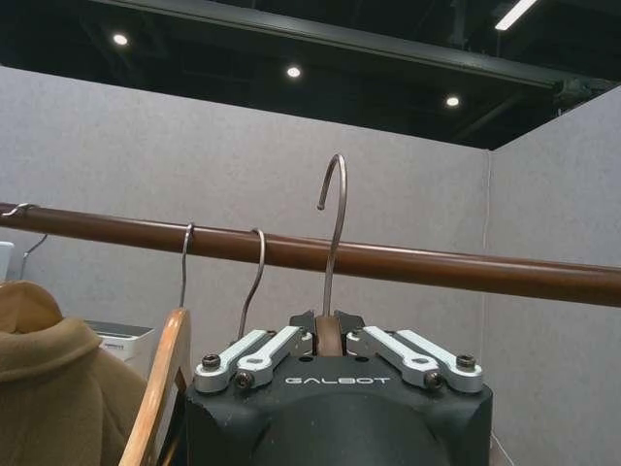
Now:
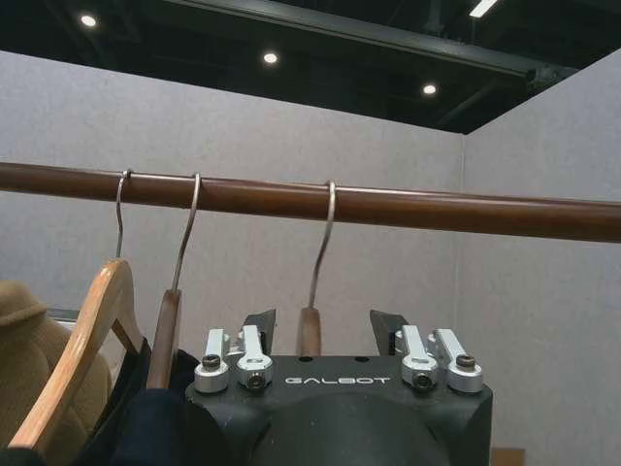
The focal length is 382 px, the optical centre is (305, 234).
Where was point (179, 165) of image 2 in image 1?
[207, 181]
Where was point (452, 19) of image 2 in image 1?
[476, 32]
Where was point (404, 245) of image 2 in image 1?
hidden
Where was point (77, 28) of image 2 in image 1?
[109, 46]
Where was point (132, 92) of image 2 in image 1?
[162, 111]
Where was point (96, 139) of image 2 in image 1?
[128, 156]
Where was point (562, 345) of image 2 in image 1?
[597, 370]
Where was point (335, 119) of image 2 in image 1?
[359, 135]
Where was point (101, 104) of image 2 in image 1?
[133, 123]
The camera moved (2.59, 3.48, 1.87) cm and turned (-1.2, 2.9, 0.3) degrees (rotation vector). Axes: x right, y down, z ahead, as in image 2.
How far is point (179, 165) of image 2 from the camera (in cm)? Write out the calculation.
Match in image 1: (207, 181)
Lens distortion: small
Without the rotation = (207, 181) rotated by (1.2, -2.9, -0.3) degrees = (185, 173)
Parallax in y = 173 - 165 = 8 px, too small to triangulate
Depth ≈ 184.7 cm
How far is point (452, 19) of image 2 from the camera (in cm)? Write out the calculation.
Match in image 1: (476, 32)
Lens distortion: small
Without the rotation = (476, 32) rotated by (1.2, -2.9, -0.3) degrees = (454, 25)
Parallax in y = 25 - 19 = 6 px, too small to triangulate
Depth ≈ 293.2 cm
